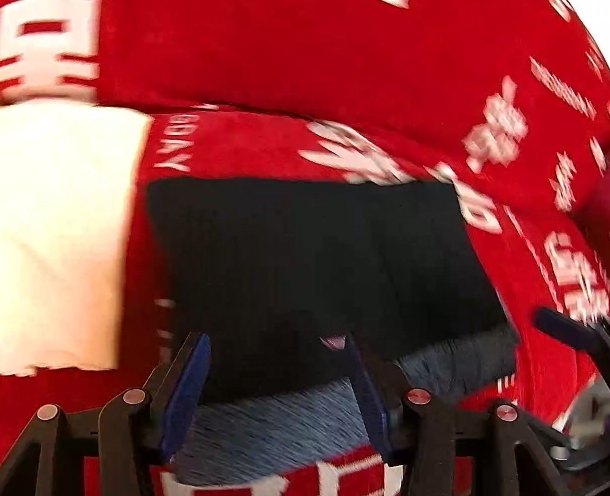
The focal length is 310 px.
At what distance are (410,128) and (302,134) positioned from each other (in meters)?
0.194

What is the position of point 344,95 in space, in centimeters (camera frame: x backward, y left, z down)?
(-41.6, -6.2, -22.3)

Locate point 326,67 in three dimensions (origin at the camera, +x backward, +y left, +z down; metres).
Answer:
(-0.375, -0.035, -0.247)

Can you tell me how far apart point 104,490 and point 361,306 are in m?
0.176

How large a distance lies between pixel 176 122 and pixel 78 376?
1.065 feet

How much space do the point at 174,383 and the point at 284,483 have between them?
15.8 centimetres

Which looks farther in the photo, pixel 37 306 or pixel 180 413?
pixel 37 306

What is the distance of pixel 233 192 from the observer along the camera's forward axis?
8.55 inches

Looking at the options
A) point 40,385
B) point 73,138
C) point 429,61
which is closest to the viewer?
point 40,385

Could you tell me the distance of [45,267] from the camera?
181mm

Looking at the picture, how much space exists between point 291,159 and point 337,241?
189 millimetres

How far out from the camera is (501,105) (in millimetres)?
470

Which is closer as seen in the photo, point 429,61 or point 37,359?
point 37,359

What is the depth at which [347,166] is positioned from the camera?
39.4 centimetres

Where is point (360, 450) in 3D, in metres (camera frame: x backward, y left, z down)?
(-0.200, -0.046, 0.154)

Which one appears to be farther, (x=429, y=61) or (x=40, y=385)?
(x=429, y=61)

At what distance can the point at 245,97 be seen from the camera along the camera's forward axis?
0.399 meters

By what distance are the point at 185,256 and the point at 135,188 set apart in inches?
5.64

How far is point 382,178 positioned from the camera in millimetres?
398

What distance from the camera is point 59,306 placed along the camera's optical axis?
6.79 inches

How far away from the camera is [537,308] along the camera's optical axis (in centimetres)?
37.0

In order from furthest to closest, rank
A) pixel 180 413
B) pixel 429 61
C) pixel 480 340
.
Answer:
pixel 429 61 > pixel 480 340 > pixel 180 413

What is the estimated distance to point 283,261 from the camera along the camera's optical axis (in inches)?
7.62
